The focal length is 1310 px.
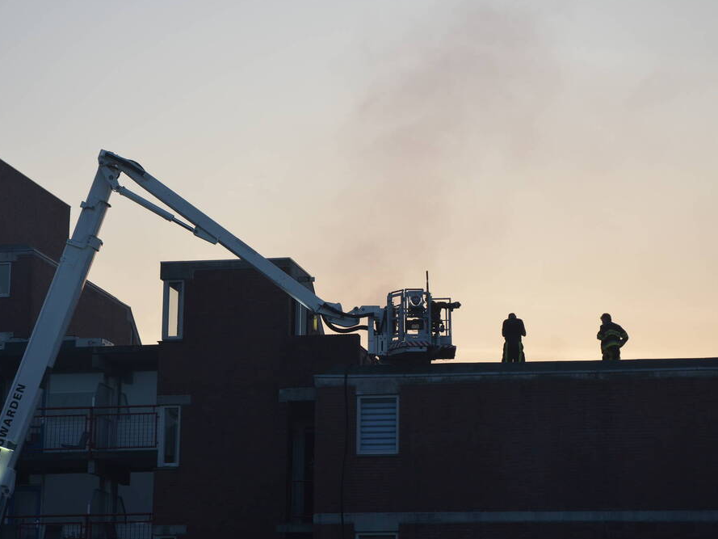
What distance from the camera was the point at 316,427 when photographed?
33.7m

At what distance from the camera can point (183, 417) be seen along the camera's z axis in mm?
37573

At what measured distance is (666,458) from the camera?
32.3m

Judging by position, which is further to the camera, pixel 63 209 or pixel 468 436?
pixel 63 209

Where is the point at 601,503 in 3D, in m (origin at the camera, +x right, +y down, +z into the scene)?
(5.96, 5.74, 32.26)

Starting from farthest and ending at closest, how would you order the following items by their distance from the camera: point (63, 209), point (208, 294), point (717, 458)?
1. point (63, 209)
2. point (208, 294)
3. point (717, 458)

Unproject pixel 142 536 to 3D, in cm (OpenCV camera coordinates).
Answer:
(-648, 798, 3929)

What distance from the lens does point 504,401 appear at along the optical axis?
3327 cm

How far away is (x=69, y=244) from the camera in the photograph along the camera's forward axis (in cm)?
3459

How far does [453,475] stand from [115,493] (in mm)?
14102

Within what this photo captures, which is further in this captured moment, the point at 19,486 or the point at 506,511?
the point at 19,486

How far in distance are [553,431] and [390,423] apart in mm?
4173

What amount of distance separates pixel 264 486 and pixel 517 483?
25.0 feet

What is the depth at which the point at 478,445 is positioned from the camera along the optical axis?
33142mm

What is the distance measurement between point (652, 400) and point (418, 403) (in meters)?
5.85

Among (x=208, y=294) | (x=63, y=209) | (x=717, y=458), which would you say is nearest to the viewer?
(x=717, y=458)

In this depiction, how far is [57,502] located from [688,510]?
68.0 ft

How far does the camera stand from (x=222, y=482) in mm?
36723

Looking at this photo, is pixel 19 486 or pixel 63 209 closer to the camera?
pixel 19 486

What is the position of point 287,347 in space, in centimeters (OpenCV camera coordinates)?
(-206, 225, 3763)

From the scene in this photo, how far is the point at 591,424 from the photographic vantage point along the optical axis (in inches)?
1292

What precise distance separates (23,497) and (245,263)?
1153cm

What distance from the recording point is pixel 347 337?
3716 cm
